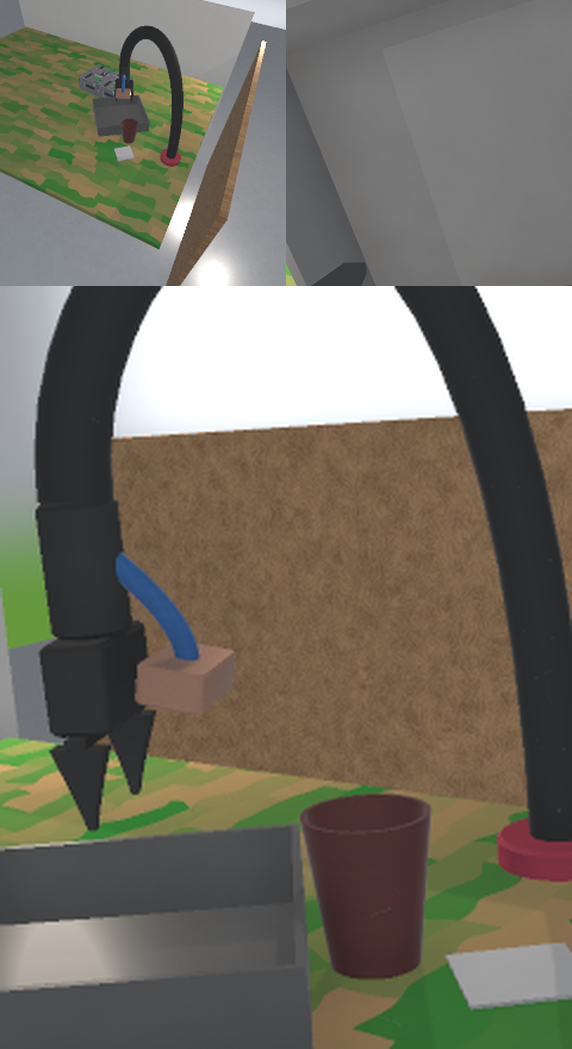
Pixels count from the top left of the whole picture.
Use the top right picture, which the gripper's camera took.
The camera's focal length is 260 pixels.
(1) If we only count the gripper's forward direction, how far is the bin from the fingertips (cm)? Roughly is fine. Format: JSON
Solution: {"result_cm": 10}
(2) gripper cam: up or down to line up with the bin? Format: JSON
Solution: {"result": "up"}
